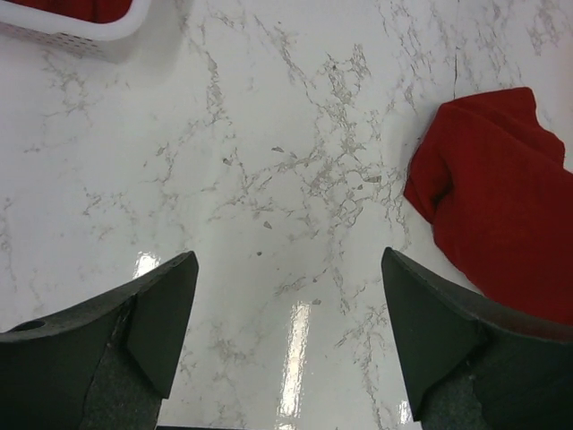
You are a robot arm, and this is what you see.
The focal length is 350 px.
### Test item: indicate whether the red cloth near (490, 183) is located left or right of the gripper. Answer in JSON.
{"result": "right"}

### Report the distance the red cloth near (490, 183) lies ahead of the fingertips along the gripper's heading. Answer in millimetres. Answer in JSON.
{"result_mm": 198}

